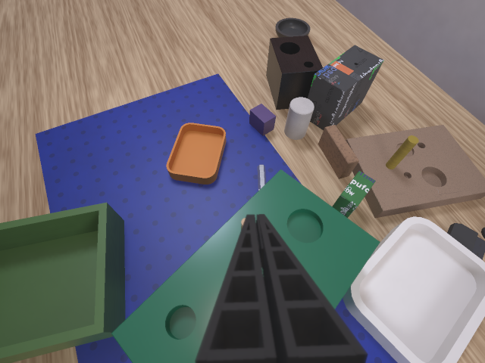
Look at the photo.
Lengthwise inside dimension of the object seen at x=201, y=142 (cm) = 8
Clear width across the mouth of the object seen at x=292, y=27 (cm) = 5
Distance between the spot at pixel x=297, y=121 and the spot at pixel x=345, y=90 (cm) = 6
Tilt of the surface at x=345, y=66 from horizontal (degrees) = 0
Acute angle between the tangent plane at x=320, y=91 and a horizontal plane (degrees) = 90
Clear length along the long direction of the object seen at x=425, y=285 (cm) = 11
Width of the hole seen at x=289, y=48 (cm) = 3
